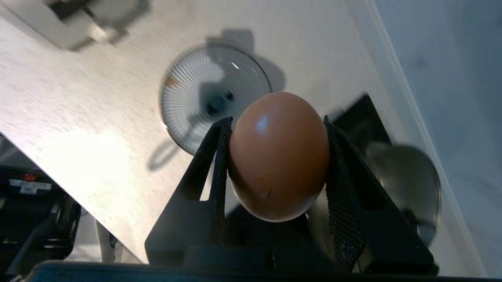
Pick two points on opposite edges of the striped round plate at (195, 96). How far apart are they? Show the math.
Real span ≈ 17.2 cm
Opposite edges: (163, 122), (249, 54)
Apparent span = √((249 − 163)² + (122 − 54)²) = 110 px
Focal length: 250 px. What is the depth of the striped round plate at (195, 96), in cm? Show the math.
Distance from the camera = focal length × real span / apparent span = 250 × 17.2 / 110 = 39.1 cm
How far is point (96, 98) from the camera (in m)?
0.35
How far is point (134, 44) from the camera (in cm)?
35.2
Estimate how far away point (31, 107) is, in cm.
32.4
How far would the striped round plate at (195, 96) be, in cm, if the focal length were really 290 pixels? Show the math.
Distance from the camera = focal length × real span / apparent span = 290 × 17.2 / 110 = 45.3 cm
